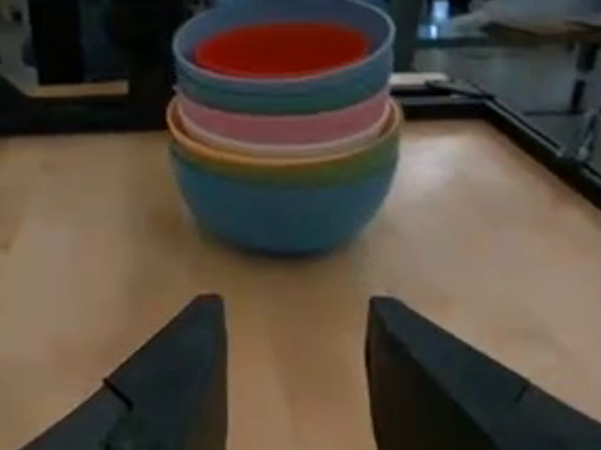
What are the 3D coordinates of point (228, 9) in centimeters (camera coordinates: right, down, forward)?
(-5.5, -16.2, 51.5)

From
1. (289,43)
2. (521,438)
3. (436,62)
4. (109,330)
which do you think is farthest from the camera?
(436,62)

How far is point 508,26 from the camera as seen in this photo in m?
2.836

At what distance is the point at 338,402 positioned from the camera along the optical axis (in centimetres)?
37.7

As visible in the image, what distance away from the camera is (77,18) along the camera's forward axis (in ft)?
3.218

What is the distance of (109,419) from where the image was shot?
6.6cm

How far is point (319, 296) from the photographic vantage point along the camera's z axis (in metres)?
0.466

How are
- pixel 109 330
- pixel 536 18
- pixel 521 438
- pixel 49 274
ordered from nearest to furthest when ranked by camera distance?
pixel 521 438 < pixel 109 330 < pixel 49 274 < pixel 536 18

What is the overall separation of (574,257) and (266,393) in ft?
0.896

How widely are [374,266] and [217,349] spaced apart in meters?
0.422

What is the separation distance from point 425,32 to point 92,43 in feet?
6.364

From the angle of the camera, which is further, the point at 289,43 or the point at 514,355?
the point at 289,43

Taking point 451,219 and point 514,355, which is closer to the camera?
point 514,355

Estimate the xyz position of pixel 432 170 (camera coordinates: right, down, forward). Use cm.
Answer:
(11.9, -5.1, 66.1)

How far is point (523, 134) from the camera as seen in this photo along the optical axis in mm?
725

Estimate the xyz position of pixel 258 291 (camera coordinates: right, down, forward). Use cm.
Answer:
(-3.0, 4.4, 46.4)

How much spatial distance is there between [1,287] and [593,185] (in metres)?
0.482

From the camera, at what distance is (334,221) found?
1.598 ft

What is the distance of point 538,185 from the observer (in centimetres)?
64.1

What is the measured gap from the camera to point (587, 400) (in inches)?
15.45

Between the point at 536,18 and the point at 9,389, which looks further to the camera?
the point at 536,18

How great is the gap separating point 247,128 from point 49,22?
0.673 metres

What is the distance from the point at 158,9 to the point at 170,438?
0.652m
